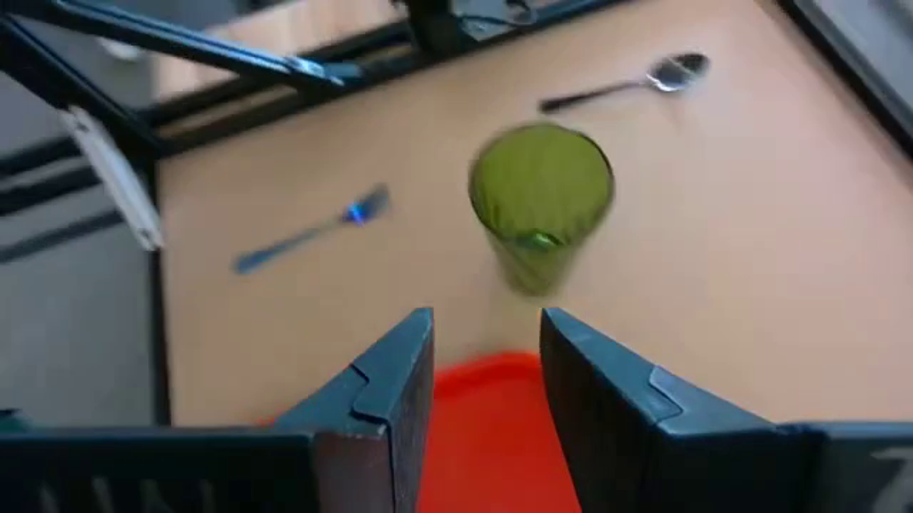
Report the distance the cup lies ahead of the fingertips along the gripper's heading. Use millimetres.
271 mm.
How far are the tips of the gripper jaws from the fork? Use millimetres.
443 mm.
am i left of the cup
Yes.
